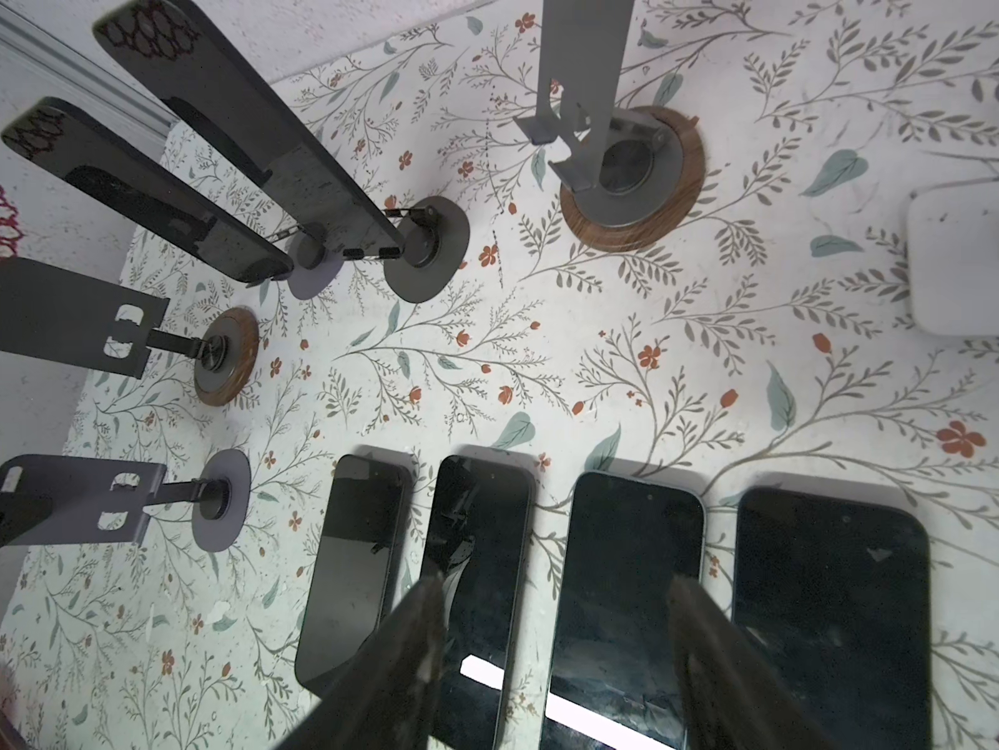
Aligning the claw with the black phone at (x=830, y=607) in the gripper's frame takes 117 millimetres right and 78 millimetres down.
For the fingertips to be even with the black phone at (x=830, y=607), the arm must advance 51 millimetres.
